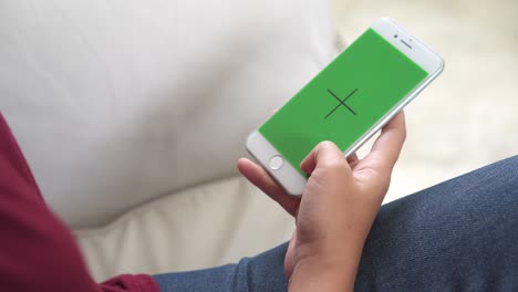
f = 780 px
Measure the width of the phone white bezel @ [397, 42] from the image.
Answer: 71 mm
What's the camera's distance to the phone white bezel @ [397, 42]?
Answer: 533 mm
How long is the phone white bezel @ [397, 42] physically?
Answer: 137 mm
